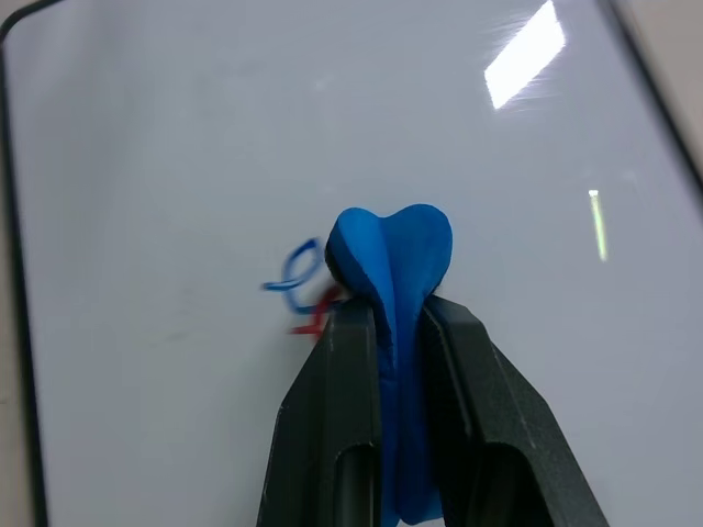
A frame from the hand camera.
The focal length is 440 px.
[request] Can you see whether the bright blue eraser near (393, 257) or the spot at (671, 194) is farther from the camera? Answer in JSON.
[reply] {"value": "spot at (671, 194)"}
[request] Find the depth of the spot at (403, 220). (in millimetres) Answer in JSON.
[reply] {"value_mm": 104}
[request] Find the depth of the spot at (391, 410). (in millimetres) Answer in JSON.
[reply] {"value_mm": 80}
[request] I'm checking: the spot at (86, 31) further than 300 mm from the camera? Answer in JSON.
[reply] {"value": false}
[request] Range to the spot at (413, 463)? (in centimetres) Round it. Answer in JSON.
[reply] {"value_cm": 8}
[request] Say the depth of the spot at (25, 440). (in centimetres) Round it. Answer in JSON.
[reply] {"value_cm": 15}
